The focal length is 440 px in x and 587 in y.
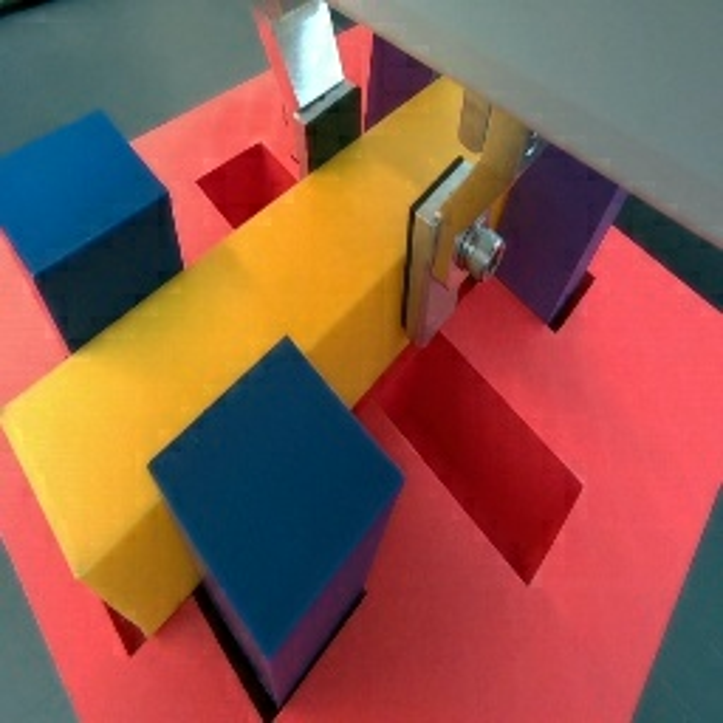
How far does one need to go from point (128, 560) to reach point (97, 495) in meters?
0.01

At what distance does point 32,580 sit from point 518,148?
138mm

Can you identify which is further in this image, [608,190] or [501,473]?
[501,473]

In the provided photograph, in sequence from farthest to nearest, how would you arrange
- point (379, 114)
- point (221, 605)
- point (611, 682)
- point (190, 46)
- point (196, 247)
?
point (190, 46), point (379, 114), point (196, 247), point (611, 682), point (221, 605)

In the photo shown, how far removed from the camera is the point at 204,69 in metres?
0.31

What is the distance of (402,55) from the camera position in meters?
0.17

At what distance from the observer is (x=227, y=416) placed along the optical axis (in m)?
0.08

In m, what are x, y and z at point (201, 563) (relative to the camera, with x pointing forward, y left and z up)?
(0.071, 0.025, -0.025)

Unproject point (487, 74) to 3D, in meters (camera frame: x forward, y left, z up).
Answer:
(0.062, -0.019, 0.031)

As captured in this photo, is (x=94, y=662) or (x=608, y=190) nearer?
(x=94, y=662)

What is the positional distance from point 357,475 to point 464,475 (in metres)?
0.12

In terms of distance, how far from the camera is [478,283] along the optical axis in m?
0.17

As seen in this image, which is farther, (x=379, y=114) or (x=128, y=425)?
(x=379, y=114)

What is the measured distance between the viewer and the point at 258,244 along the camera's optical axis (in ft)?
0.38

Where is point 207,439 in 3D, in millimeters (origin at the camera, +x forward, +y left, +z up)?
(74, 25, -10)

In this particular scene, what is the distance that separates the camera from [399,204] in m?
0.12

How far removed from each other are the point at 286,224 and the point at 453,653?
3.76 inches

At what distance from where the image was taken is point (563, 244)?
0.483 ft

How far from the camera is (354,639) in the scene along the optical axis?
112 mm

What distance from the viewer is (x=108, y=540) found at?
79mm

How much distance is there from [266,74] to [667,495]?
215 millimetres

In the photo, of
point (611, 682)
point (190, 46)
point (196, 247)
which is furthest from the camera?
point (190, 46)

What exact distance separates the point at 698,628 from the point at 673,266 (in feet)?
0.46
